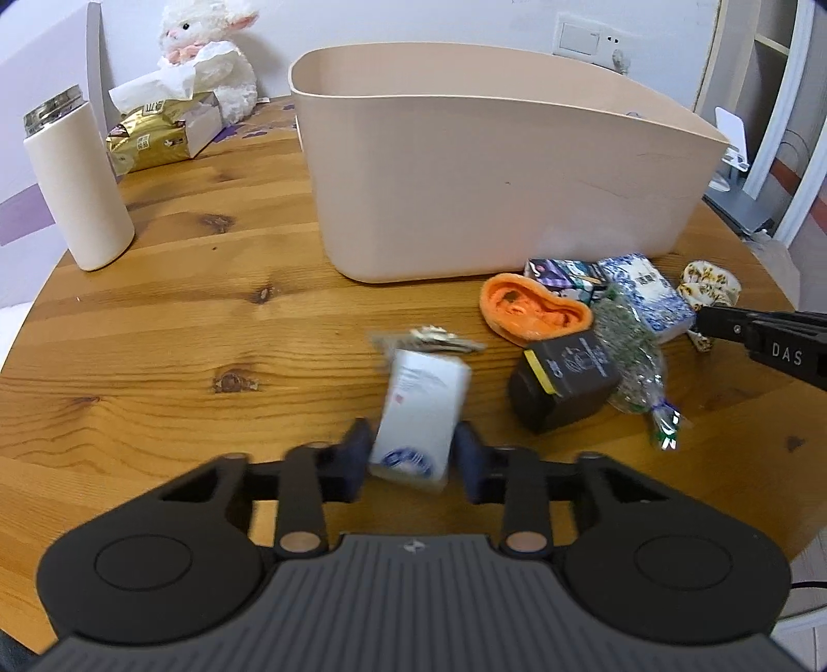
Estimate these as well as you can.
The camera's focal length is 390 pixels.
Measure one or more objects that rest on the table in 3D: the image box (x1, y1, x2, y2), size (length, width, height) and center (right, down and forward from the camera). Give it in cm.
black box: [508, 330, 621, 432], [4.7, 3.3, 3.2], [6.7, 2.5, 17.1] cm

